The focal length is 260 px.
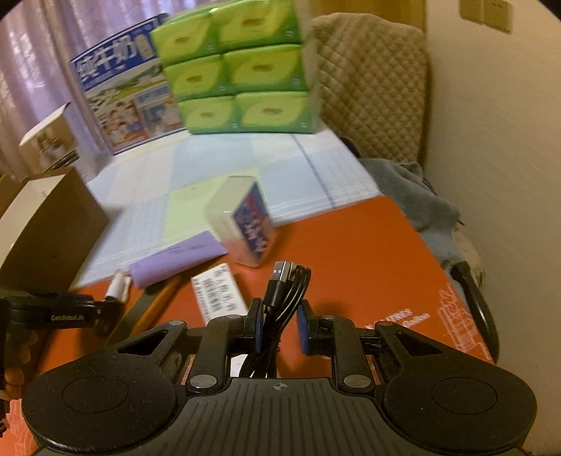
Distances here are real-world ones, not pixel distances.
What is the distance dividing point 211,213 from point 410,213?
517 millimetres

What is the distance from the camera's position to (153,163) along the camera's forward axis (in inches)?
17.86

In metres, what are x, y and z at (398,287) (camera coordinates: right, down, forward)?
(0.116, 0.045, 0.239)

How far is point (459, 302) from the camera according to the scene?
0.701 feet

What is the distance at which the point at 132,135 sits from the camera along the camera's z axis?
0.499 m

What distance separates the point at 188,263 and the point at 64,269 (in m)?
0.217

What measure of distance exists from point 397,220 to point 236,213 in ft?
0.618

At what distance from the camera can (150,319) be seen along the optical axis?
24.4 centimetres

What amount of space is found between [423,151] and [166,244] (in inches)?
33.80

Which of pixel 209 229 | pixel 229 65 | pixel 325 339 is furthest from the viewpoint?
pixel 229 65

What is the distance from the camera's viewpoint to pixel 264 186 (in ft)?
1.176

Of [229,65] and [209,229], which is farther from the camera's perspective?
[229,65]

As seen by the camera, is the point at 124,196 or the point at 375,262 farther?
the point at 124,196

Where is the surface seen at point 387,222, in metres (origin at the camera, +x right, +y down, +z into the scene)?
(0.125, -0.023, 0.291)

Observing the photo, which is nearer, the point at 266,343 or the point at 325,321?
the point at 325,321

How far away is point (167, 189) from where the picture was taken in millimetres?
393

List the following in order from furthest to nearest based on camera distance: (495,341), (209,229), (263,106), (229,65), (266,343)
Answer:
(263,106) > (229,65) > (209,229) > (495,341) > (266,343)

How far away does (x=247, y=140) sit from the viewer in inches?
17.49

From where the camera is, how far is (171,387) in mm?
52

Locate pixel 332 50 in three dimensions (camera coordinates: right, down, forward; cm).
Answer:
(12.1, -45.0, 48.8)

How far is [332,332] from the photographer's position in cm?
9.5

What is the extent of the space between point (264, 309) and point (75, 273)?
0.354m

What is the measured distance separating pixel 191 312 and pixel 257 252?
3.72 inches
